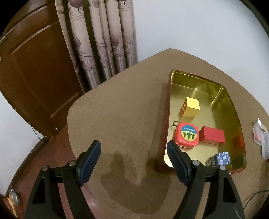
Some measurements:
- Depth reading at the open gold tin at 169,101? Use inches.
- Approx. 6.9 inches
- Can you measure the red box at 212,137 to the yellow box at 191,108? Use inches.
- Approx. 3.0 inches
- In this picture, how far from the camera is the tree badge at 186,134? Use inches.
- Approx. 6.5 inches
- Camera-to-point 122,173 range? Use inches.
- Approx. 6.1 inches
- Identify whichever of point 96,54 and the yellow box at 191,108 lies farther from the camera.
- Point 96,54
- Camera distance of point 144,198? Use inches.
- Approx. 5.0 inches
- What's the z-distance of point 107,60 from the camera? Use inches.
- Approx. 24.3 inches
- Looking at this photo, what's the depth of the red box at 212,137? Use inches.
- Approx. 6.3 inches
